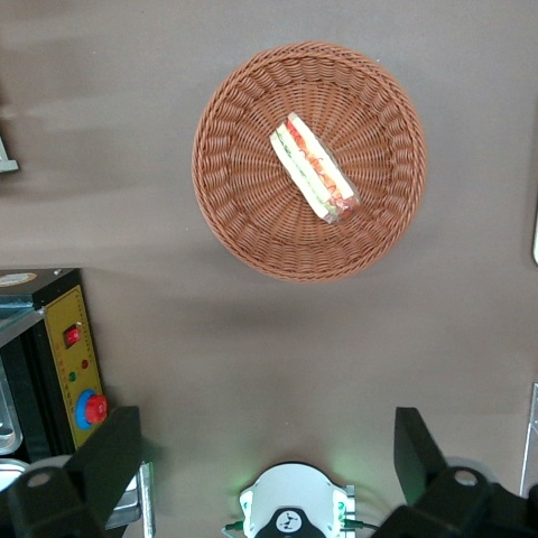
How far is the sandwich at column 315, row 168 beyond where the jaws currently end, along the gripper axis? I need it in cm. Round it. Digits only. 36
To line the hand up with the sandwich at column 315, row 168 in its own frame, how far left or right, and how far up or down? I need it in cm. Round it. 3 to the right, 12 up
